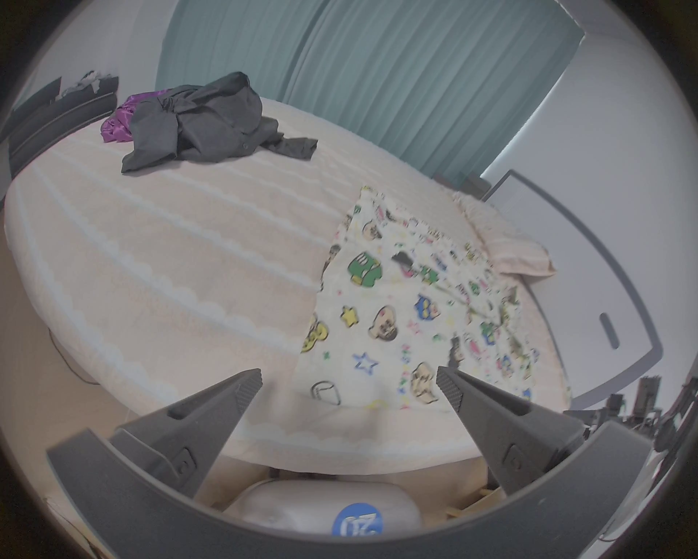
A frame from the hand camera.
the surface at <210, 222> camera range - 19 cm
farther target (the surface at <301, 267>, the surface at <309, 320>) - the surface at <301, 267>
z offset the surface at <469, 169> from the surface at <399, 161> - 35 cm
estimated depth of the surface at <327, 252> - 25 cm
depth to the surface at <426, 214> - 55 cm
the surface at <210, 222> / the surface at <301, 267> distance - 13 cm
